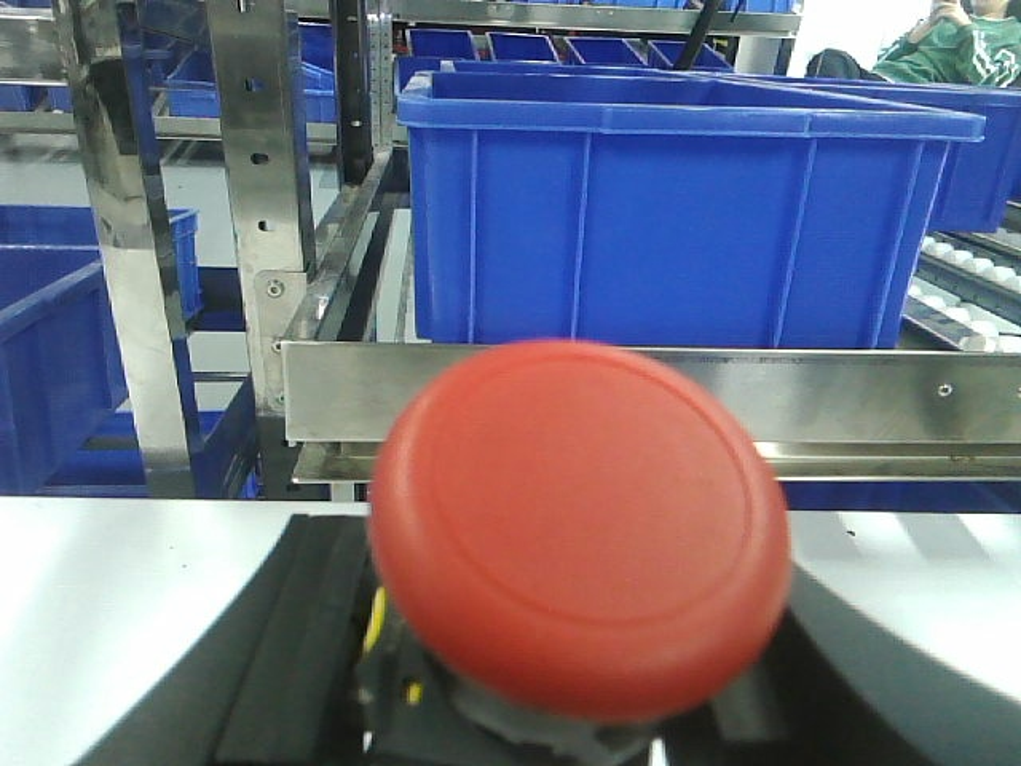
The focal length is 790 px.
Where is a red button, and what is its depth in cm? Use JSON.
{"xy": [584, 529], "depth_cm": 7.8}
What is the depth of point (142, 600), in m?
0.528
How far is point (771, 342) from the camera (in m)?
0.518
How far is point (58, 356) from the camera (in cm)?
71.9
